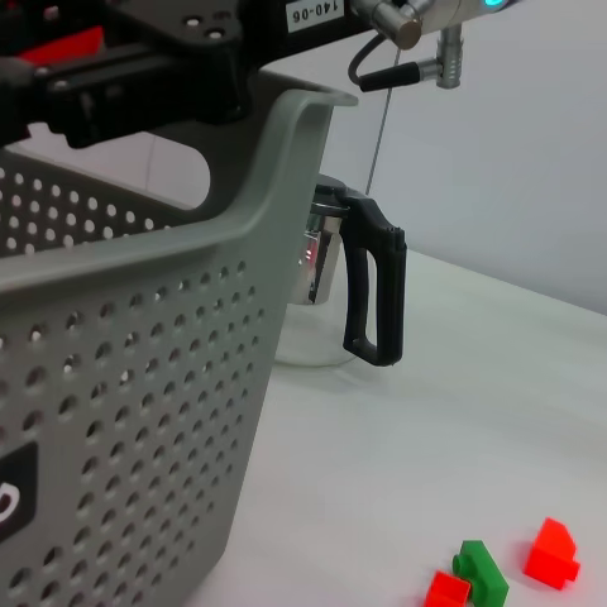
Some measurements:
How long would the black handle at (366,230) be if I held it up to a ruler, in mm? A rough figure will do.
106 mm
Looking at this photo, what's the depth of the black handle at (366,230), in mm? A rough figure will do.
482 mm
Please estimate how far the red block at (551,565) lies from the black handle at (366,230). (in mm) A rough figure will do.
227 mm
